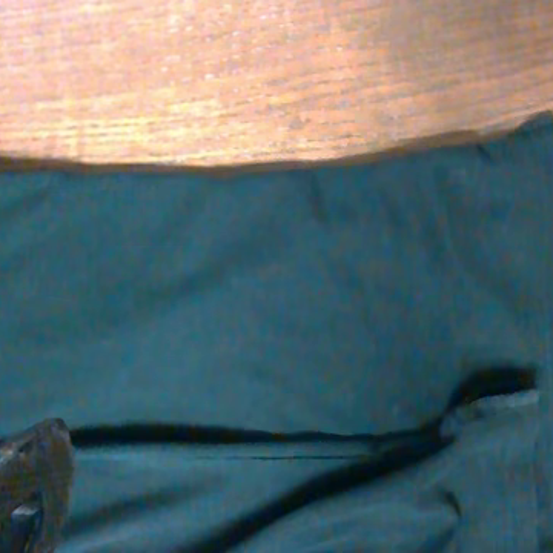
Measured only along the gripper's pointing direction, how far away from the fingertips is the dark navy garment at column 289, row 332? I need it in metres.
0.191

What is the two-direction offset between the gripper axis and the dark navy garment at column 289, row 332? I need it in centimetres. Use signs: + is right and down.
-1.6, 8.8

